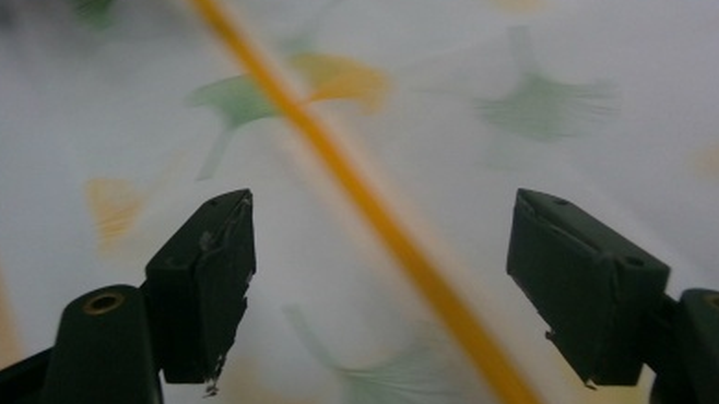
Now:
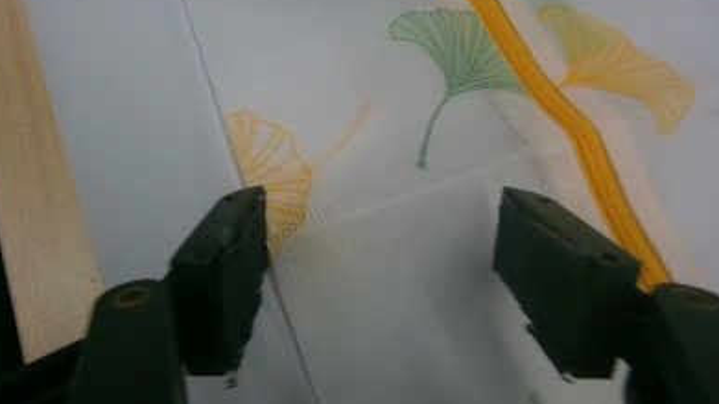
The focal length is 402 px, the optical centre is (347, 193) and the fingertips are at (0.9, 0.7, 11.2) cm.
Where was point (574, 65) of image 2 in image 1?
[314, 89]
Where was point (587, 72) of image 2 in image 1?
[322, 91]
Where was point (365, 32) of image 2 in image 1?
[174, 107]
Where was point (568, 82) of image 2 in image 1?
[309, 100]
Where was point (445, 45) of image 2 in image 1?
[228, 100]
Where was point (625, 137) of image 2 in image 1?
[345, 124]
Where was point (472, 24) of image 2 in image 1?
[244, 82]
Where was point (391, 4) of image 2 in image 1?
[192, 83]
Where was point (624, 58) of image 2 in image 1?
[348, 74]
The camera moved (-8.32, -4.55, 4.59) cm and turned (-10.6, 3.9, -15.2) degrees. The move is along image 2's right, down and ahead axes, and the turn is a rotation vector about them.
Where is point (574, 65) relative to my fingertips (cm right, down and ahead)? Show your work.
Match in image 1: (314, 89)
Lens distortion: small
Corrected for the turn = (314, 89) rotated by (10.6, -3.9, 15.2) degrees = (324, -5)
Parallax in x = 324 - 574 = -250 px
Pixels from centre = 324 - 347 = -23 px
Depth = (focal length × move right - pixels from centre × move ahead) / parallax = (402 × (-8.32) - (-23) × 4.59) / (-250) = (-3344.64 - (-105.57)) / (-250) = -3239.07 / (-250) = 13.0 cm
Right of the camera = (x - centre x) × depth / focal length = (574 - 347) × 13.0 / 402 = 7.3 cm
Down from the camera = (y - centre y) × depth / focal length = (65 - 193) × 13.0 / 402 = -4.1 cm
From the fingertips = (right, down, depth) - fingertips = (7.3, -4.1, 13.0) - (0.9, 0.7, 11.2) = (6.4, -4.8, 1.8) cm
Between the fingers? no
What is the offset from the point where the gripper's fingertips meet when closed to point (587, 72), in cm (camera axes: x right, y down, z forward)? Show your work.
Match in image 1: (322, 91)
Lens distortion: small
Corrected for the turn = (322, 91) rotated by (10.6, -3.9, 15.2) degrees = (332, 0)
Parallax in x = 332 - 587 = -255 px
Pixels from centre = 332 - 347 = -15 px
Depth = (focal length × move right - pixels from centre × move ahead) / parallax = (402 × (-8.32) - (-15) × 4.59) / (-255) = (-3344.64 - (-68.85)) / (-255) = -3275.79 / (-255) = 12.8 cm
Right of the camera = (x - centre x) × depth / focal length = (587 - 347) × 12.8 / 402 = 7.6 cm
Down from the camera = (y - centre y) × depth / focal length = (72 - 193) × 12.8 / 402 = -3.9 cm
From the fingertips = (right, down, depth) - fingertips = (7.6, -3.9, 12.8) - (0.9, 0.7, 11.2) = (6.7, -4.6, 1.6) cm
Between the fingers? no
